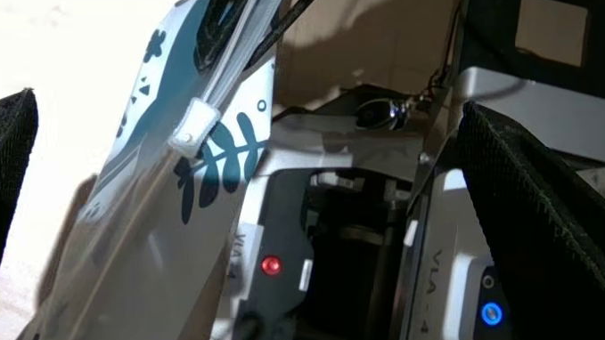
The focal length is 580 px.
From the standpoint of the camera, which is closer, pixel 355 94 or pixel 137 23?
pixel 137 23

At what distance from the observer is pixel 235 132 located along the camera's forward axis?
183 mm

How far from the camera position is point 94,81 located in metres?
0.27

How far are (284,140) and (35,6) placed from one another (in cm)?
57.2

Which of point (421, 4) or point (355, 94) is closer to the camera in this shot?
point (355, 94)

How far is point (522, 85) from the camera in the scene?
487 millimetres

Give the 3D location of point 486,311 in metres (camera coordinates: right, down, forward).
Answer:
(0.136, 0.108, 0.485)

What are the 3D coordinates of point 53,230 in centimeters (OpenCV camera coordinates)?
(-11.7, 2.9, 25.9)

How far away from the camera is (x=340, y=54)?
3.596ft

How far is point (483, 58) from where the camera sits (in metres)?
0.49

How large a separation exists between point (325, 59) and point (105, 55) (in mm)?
833

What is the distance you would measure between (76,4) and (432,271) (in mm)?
314

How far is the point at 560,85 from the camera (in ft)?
1.64

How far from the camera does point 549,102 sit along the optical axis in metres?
0.49

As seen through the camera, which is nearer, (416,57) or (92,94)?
(92,94)

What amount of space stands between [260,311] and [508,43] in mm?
468

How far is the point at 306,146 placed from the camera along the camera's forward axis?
82.8 cm
